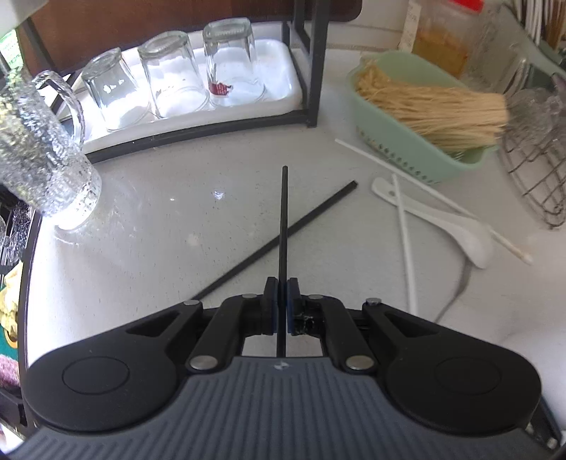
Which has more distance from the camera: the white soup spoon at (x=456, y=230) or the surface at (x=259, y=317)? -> the white soup spoon at (x=456, y=230)
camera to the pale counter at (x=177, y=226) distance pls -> ~8.2 inches
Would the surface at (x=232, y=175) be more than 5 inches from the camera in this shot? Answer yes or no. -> yes
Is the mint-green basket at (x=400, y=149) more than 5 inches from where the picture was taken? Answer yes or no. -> yes
